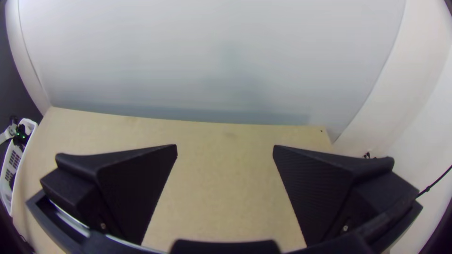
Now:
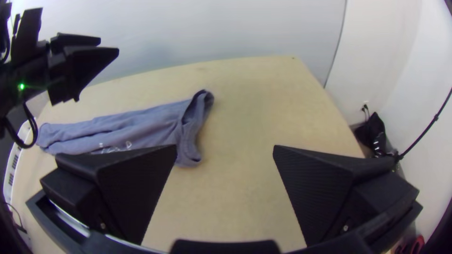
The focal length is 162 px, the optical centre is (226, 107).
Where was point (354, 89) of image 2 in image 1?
[362, 140]
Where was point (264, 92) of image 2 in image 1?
hidden
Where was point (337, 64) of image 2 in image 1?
[354, 122]
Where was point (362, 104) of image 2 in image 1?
[366, 152]
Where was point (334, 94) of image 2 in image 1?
[342, 144]
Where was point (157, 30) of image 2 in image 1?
[182, 67]
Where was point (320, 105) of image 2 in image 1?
hidden
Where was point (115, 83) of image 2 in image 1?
[129, 123]
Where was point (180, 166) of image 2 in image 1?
hidden
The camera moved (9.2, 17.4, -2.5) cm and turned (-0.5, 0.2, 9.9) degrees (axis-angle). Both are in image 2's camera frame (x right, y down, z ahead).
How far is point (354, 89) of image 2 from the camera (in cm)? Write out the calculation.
Match in image 1: (362, 140)
Lens distortion: too large to triangulate
Estimated depth: about 80.4 cm
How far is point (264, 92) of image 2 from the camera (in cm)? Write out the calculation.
Match in image 1: hidden, so can't triangulate
Estimated depth: about 36.7 cm
